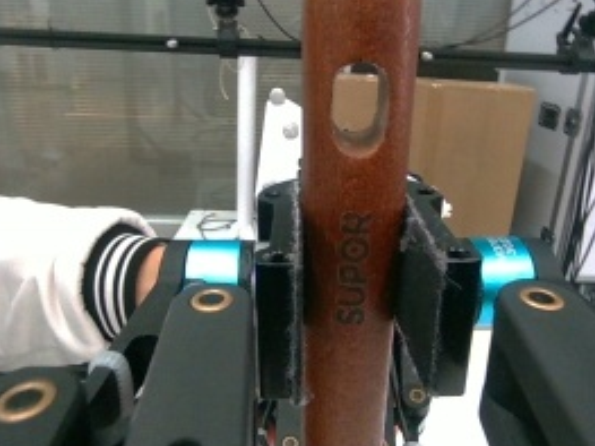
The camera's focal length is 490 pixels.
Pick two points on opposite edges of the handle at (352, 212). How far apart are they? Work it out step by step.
True size ≈ 1.8 cm
Endpoints: (301, 212), (401, 213)
Size in pixels = √((401 - 301)² + (213 - 212)²) = 100 px
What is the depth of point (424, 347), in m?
0.083
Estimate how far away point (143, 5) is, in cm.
241.9
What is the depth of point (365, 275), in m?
0.093
